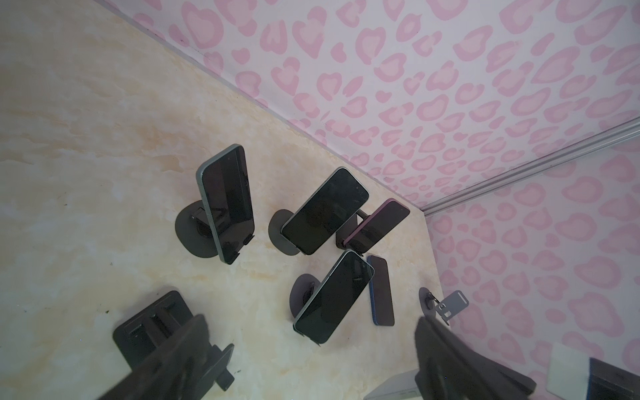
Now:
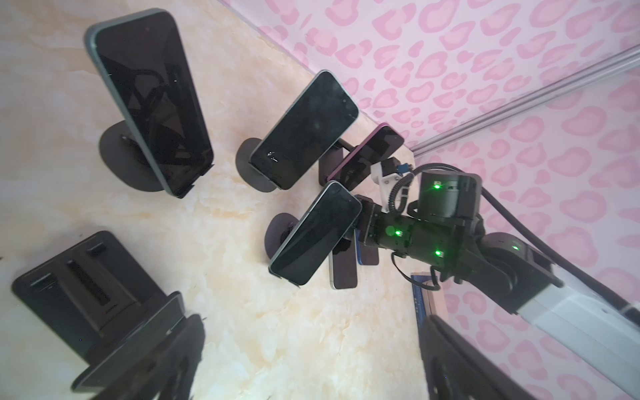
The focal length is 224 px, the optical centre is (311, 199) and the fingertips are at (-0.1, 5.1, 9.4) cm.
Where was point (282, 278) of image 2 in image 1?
[304, 335]
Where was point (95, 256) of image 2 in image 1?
[168, 311]
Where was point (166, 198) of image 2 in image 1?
[217, 263]
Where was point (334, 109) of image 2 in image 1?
[349, 194]
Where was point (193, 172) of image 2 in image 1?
[239, 243]
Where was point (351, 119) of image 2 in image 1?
[363, 201]
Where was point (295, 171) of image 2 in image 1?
[318, 241]
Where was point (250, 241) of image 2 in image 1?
[278, 300]
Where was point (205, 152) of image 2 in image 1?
[250, 228]
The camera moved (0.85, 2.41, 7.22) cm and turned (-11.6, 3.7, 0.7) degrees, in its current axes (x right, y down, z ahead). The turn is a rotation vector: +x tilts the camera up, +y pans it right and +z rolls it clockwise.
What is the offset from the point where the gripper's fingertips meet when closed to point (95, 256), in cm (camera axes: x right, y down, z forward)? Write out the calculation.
Match in image 1: (168, 311)
Lens distortion: small
Without the rotation = (168, 311) rotated by (11.6, -3.7, -0.7) degrees = (160, 264)
Disparity in x = 160 − 95 = 65 px
Pixels from centre = 160 − 311 = -151 px
Depth = (focal length × move right − pixels from centre × move ahead) / disparity = (224 × 0.85 − (-151) × 7.22) / 65 = (190.4 − (-1090.22)) / 65 = 1280.62 / 65 = 19.7 cm
Right of the camera ≈ -19.1 cm
Down from the camera ≈ 4.7 cm
Offset = (right, down, depth) − fingertips = (-19.1, 4.7, 19.7) − (-0.1, 5.1, 9.4) = (-19.0, -0.4, 10.3) cm
Between the fingers? no
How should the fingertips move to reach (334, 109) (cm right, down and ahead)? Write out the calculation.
Match in image 1: (349, 194)
Lens distortion: small, but non-square pixels can throw off triangulation
Depth ≈ 27.6 cm
Right of the camera ≈ 2.8 cm
Down from the camera ≈ -10.4 cm
Offset = (right, down, depth) − fingertips = (2.8, -10.4, 27.6) − (-0.1, 5.1, 9.4) = (2.9, -15.5, 18.2) cm
Between the fingers? no
